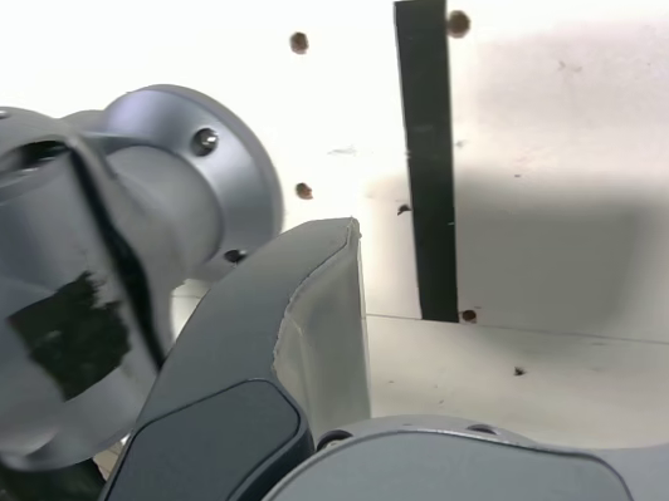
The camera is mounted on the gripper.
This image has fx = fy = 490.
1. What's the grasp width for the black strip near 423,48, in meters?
The true width of the black strip near 423,48 is 0.02 m.
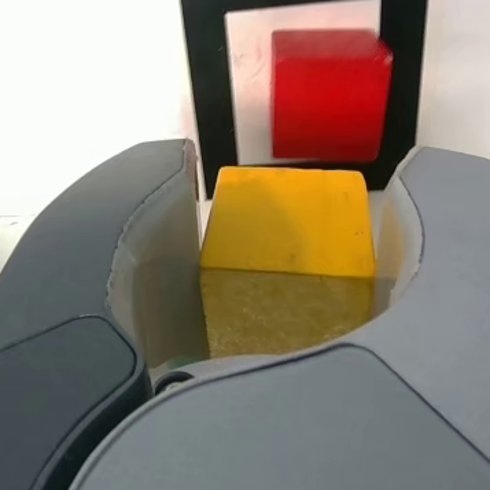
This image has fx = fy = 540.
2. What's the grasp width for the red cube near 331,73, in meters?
The true width of the red cube near 331,73 is 0.04 m.
